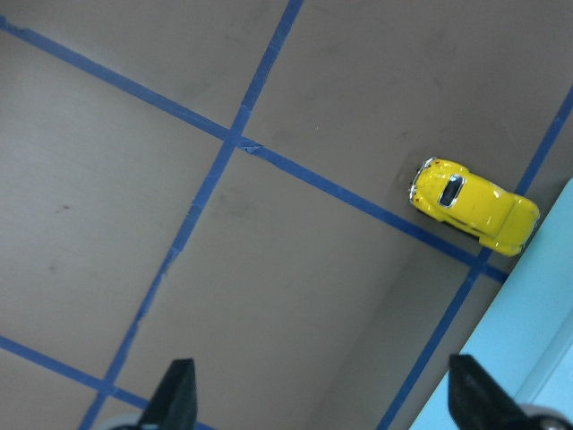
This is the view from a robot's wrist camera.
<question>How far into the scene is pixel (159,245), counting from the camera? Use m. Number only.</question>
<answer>0.346</answer>
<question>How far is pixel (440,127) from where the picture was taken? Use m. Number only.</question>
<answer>0.345</answer>
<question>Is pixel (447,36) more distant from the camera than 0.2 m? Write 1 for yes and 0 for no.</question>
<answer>1</answer>
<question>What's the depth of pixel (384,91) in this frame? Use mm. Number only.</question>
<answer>338</answer>
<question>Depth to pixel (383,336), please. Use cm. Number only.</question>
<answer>37.0</answer>
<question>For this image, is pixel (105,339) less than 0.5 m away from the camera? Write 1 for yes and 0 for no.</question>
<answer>1</answer>
